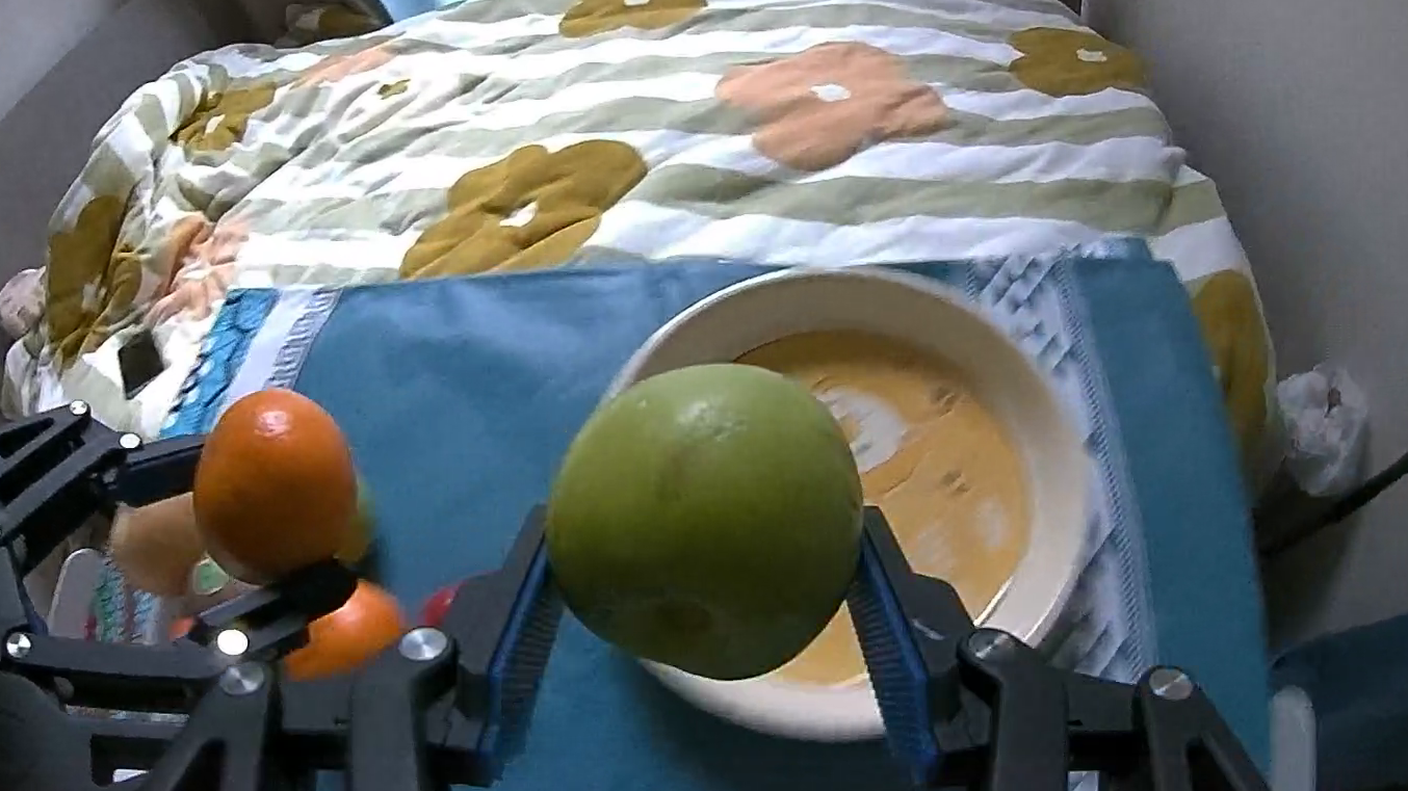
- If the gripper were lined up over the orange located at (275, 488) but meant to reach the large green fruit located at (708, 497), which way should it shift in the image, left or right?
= right
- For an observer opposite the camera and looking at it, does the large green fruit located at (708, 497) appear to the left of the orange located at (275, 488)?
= yes
